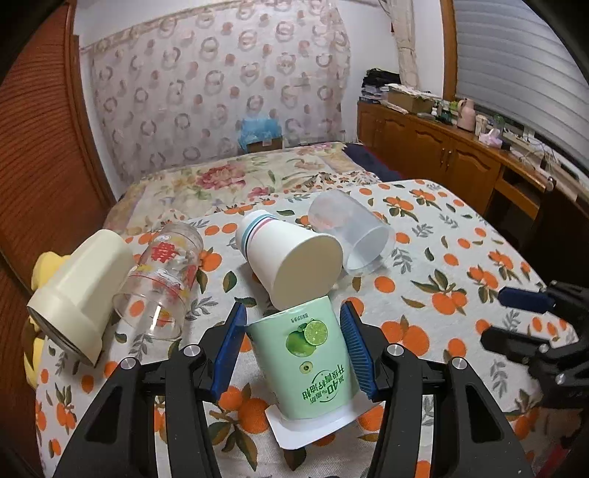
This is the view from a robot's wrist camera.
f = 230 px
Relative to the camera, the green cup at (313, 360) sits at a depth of 3.6 inches.
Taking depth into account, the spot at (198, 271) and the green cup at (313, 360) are 7.2 inches apart.
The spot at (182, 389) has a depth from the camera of 2.1 inches.
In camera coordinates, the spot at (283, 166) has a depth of 44.1 inches.
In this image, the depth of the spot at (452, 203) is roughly 12.3 inches.
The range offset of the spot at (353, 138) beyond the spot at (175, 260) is 74.9 inches.
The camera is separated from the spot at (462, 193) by 42.2 inches.
